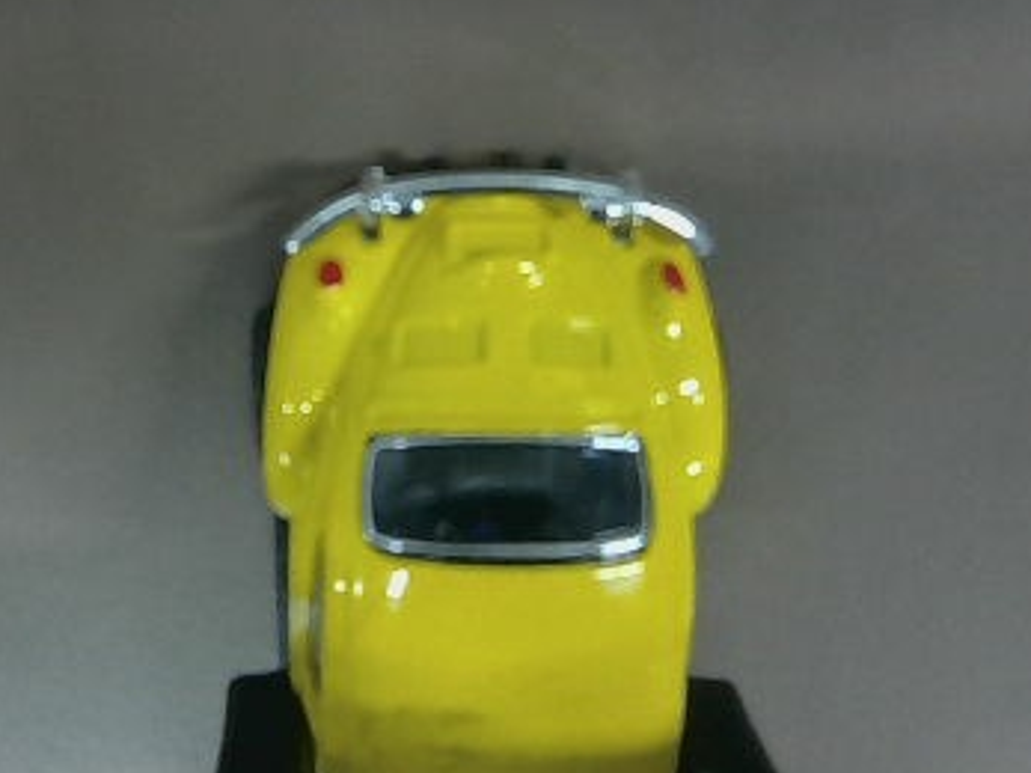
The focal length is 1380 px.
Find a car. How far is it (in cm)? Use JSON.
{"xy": [491, 402], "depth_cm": 13.0}
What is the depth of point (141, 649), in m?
0.173
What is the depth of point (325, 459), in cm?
13.4
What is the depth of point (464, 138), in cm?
14.3
